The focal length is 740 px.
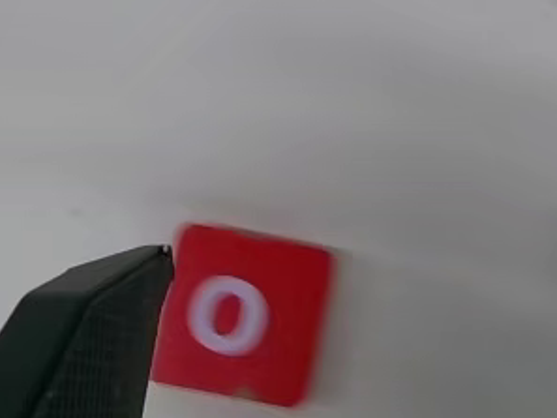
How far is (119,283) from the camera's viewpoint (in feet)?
0.28

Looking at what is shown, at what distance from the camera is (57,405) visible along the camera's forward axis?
2.64 inches

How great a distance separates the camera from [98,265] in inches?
3.78

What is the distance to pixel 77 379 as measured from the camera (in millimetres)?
72

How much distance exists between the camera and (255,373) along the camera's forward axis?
0.484 ft

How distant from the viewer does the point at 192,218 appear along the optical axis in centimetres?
16.5

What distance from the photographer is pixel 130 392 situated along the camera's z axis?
0.09 m

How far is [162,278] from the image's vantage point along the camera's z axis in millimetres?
102

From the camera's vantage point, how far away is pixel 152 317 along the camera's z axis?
0.10m
